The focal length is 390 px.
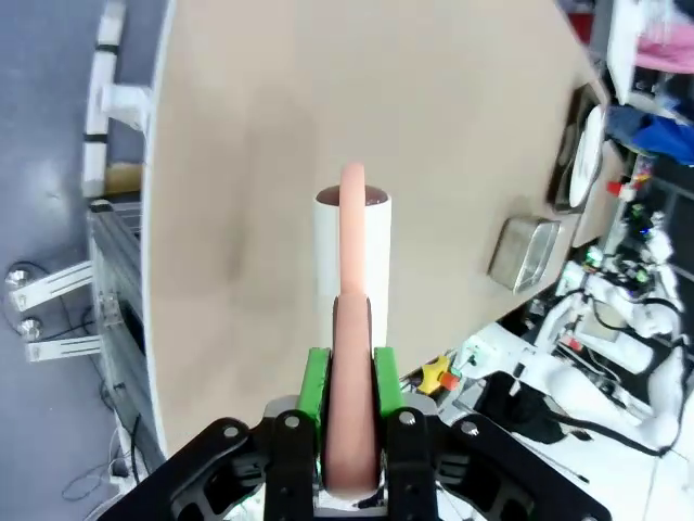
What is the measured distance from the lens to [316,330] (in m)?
0.36

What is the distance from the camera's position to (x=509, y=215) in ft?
1.95

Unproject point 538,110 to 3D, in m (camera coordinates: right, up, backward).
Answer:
(0.298, 0.243, -0.529)

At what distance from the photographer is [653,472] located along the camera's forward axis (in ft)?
9.65

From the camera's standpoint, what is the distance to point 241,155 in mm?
232

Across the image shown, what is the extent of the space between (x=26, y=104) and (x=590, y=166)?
144.4 centimetres

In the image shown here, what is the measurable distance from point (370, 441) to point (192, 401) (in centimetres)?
22.5

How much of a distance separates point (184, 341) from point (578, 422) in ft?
3.31

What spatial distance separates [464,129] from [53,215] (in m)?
0.98

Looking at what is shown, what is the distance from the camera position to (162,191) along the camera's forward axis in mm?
205

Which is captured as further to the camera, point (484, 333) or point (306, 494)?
point (484, 333)

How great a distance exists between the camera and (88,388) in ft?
3.44

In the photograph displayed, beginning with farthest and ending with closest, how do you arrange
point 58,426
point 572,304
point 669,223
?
point 669,223 → point 572,304 → point 58,426

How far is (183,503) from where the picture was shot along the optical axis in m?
0.08

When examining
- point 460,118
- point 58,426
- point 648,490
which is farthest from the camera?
point 648,490

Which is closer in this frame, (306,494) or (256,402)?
(306,494)

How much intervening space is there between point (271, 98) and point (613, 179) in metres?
2.56

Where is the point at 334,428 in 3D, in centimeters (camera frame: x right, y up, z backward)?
(-0.4, -5.0, -11.6)

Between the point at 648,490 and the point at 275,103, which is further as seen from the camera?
the point at 648,490

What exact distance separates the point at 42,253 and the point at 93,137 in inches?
13.31

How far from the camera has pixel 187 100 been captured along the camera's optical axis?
0.625ft

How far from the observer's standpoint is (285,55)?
21.9cm

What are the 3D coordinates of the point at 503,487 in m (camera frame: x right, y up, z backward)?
(0.041, -0.058, -0.086)
